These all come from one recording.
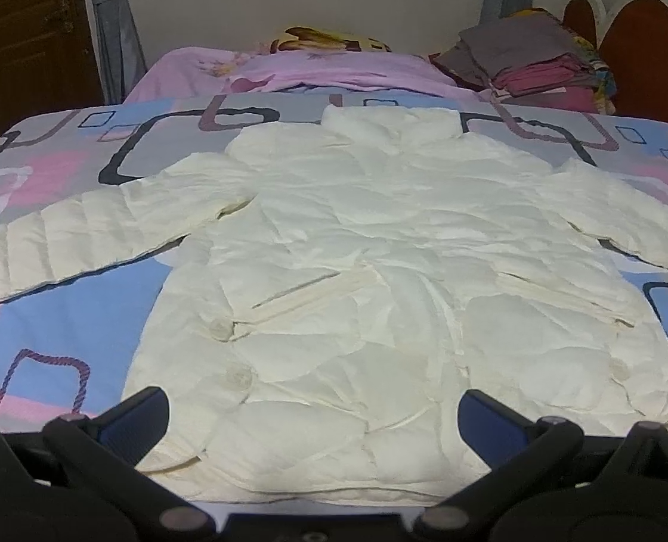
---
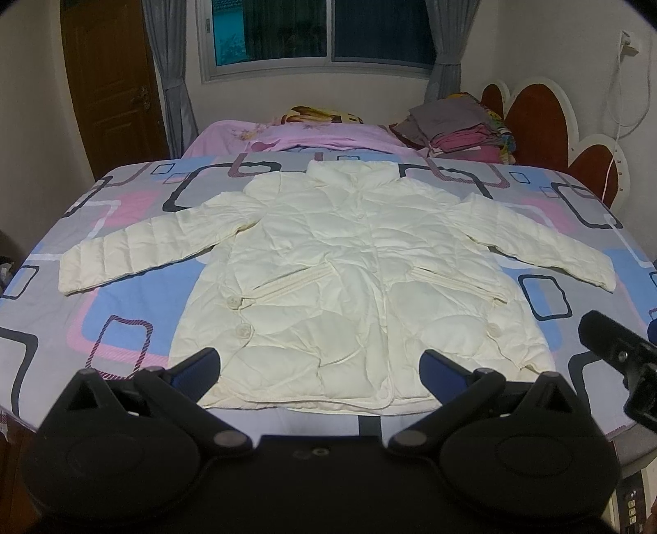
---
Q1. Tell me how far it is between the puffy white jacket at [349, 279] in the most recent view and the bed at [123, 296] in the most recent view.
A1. 380 mm

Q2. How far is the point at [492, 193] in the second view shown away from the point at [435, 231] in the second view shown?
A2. 320 mm

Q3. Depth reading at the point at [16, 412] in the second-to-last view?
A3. 320 mm

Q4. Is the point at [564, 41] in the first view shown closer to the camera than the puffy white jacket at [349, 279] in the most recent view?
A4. no

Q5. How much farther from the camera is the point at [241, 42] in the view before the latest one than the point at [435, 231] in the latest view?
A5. 1314 mm

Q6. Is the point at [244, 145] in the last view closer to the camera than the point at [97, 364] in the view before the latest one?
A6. no

